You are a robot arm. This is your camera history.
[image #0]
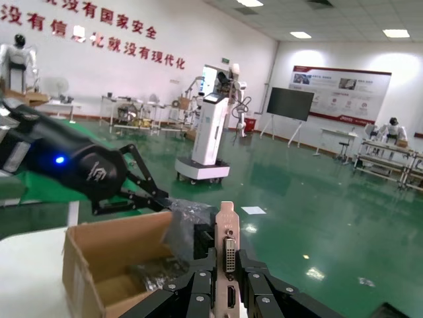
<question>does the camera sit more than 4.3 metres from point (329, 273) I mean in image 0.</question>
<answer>No.</answer>
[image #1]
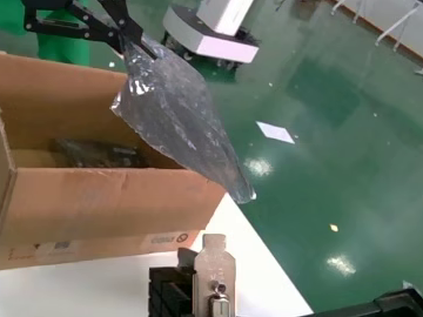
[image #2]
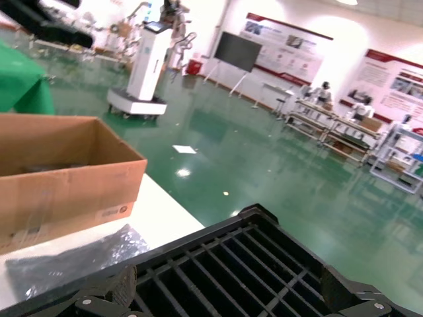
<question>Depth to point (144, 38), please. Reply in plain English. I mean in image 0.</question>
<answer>Roughly 6.06 metres from the viewpoint.</answer>
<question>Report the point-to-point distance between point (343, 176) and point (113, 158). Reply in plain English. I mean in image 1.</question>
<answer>My estimate is 2.51 metres.</answer>
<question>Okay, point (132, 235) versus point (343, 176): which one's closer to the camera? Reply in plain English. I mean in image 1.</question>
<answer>Point (132, 235) is nearer.</answer>
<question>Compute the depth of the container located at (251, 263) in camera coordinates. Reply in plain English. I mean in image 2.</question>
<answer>Depth: 0.49 metres.</answer>
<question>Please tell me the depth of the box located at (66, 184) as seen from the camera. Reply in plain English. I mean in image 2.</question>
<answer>It's roughly 0.47 metres from the lens.</answer>
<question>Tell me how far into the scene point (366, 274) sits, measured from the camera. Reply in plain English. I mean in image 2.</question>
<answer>It's 2.19 metres away.</answer>
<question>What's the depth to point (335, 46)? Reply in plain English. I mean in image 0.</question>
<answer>I'd say 6.54 metres.</answer>
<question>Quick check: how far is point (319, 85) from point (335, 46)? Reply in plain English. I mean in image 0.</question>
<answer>My estimate is 1.01 metres.</answer>
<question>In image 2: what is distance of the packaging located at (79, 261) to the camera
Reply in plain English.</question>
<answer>0.50 metres, roughly.</answer>
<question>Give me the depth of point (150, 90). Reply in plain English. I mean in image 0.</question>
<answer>It's roughly 6.46 metres from the lens.</answer>
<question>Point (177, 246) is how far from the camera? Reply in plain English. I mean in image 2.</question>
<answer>I'd estimate 0.42 metres.</answer>
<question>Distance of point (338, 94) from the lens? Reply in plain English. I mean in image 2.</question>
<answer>Close to 6.11 metres.</answer>
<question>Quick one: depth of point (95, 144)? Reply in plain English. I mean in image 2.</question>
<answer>Looks like 0.73 metres.</answer>
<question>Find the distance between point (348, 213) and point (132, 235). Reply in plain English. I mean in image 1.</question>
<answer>They're about 2.25 metres apart.</answer>
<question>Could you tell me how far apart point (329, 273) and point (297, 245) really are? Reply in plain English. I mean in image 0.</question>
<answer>Looks like 0.37 metres.</answer>
